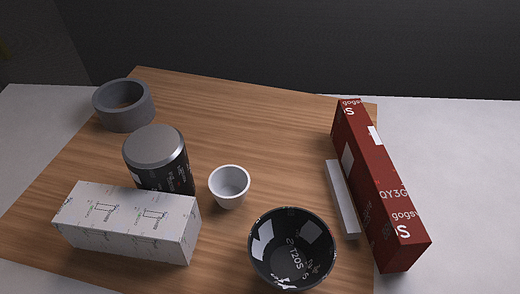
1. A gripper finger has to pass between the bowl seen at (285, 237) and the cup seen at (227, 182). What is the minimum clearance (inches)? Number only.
2
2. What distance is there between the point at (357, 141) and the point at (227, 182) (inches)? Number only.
8
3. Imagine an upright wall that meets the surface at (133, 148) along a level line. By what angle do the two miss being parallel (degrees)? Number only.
90
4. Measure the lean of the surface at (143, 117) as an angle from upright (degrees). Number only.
0
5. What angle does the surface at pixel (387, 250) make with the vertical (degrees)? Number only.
0
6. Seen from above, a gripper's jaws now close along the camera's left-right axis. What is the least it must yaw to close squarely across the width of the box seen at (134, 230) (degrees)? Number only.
81
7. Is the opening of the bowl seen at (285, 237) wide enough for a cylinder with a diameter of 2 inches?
Yes
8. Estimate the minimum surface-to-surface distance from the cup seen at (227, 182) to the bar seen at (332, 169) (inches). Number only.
5
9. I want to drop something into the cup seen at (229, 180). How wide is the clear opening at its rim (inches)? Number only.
2
